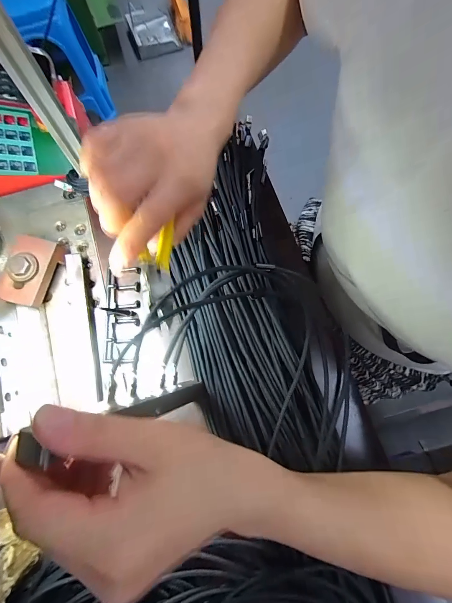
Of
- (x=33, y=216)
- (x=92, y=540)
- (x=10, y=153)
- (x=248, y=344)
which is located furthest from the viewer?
(x=10, y=153)

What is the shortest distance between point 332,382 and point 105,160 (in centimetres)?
28.8

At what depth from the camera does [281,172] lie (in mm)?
486

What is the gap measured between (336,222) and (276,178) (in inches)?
10.43

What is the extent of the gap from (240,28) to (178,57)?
1.756 m

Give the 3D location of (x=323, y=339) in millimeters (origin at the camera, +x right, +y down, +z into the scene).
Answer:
(112, 44, 326)

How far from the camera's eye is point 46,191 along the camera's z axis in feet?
1.186

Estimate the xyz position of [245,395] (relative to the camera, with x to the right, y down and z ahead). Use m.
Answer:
(0.019, 0.092, 0.272)

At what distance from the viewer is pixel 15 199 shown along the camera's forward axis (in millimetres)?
362

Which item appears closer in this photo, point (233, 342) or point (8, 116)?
point (233, 342)

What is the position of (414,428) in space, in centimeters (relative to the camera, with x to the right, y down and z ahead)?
(60.3, 40.7, 89.9)

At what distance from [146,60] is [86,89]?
20.09 inches

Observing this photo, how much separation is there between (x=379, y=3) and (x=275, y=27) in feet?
0.345

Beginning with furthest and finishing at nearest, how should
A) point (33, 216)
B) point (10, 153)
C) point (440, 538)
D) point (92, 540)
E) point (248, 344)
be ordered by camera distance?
point (10, 153) → point (33, 216) → point (248, 344) → point (440, 538) → point (92, 540)

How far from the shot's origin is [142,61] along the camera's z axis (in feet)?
5.108

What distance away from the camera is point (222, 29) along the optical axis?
253mm

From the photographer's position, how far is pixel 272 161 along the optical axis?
472mm

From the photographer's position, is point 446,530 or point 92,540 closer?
point 92,540

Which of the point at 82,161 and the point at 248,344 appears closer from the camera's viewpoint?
the point at 82,161

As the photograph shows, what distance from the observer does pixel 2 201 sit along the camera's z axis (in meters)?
0.359

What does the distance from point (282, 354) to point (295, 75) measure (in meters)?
0.359

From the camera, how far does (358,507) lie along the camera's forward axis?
0.173 meters

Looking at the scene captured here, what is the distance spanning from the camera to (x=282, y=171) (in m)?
0.485
